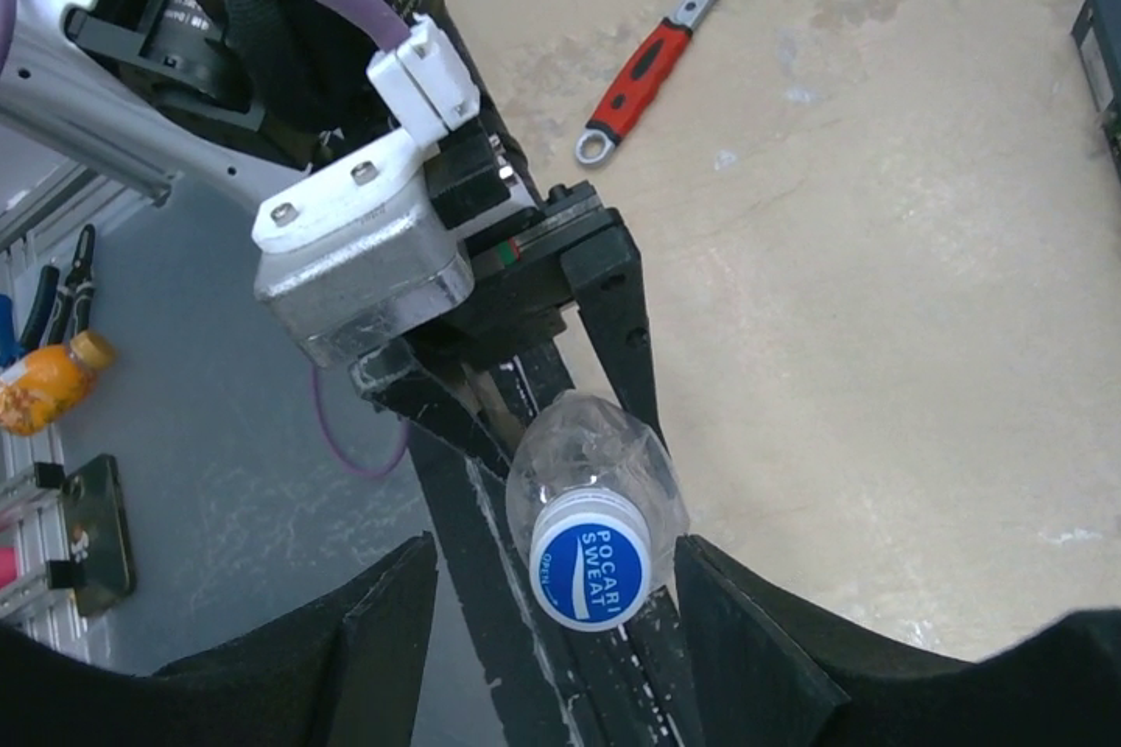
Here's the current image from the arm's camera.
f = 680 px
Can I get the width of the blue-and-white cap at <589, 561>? ~2.8 centimetres
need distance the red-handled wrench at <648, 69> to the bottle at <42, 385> ~66.2 centimetres
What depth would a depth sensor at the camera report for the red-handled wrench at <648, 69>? ~53.7 centimetres
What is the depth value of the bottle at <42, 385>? ~67.7 centimetres
